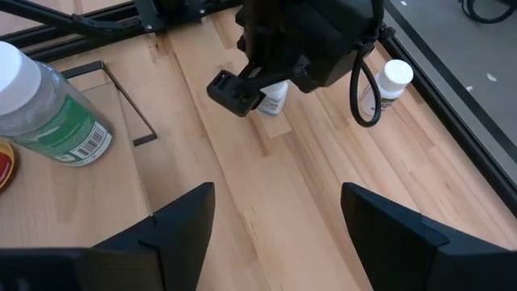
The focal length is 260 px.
**To push the bottle at pixel (52, 122) toward the white cap at pixel (396, 75), which side of the bottle at pixel (52, 122) does my hand go on, right or left, from the camera's view?
[A] right
[B] left**
[B] left

**Relative to the bottle at pixel (52, 122), does the white cap at pixel (396, 75) belong to the background or the foreground of the shot?
[A] the background
[B] the foreground**
[A] the background

**To push the white cap at pixel (396, 75) closer to the bottle at pixel (52, 122), which way in the camera image should the gripper shove it, left or right?
[A] left
[B] right**
[A] left

**After a quarter turn clockwise of the image, which of the bottle at pixel (52, 122) or the white cap at pixel (396, 75) lies closer to the left edge?
[A] the bottle
[B] the white cap**
[A] the bottle

**Would the white cap at pixel (396, 75) need a longer hook than the bottle at pixel (52, 122) to pull it in to the camera?
[A] yes
[B] no**
[A] yes

